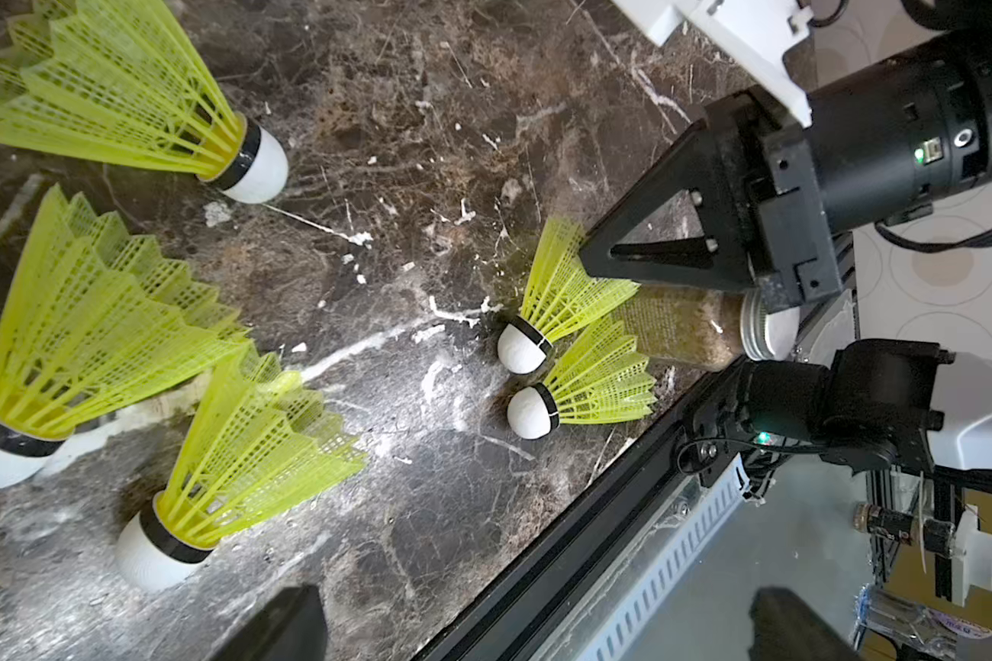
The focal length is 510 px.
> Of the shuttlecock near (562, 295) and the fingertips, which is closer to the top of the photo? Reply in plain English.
The shuttlecock near (562, 295) is closer to the top edge than the fingertips.
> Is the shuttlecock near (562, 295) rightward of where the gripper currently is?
yes
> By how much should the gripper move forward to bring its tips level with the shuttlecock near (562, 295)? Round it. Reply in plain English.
In the gripper's forward direction, the gap from the tips to the shuttlecock near (562, 295) measures 18 cm.
